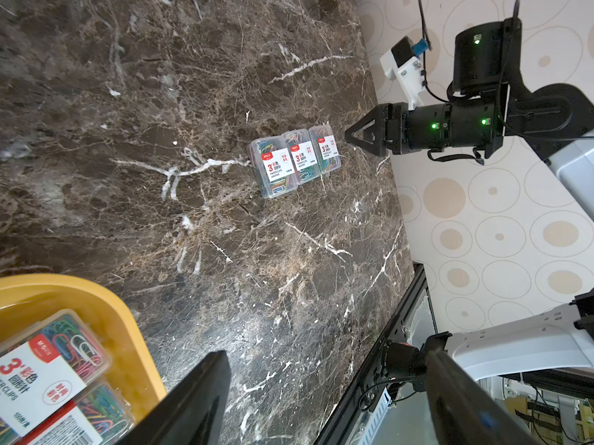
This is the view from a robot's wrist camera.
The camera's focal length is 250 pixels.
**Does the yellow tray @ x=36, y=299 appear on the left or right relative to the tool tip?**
Left.

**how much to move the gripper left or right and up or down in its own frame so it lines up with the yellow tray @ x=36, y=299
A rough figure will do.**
Left: 20 cm, down: 3 cm.

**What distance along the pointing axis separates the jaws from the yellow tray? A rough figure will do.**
Roughly 7 cm.

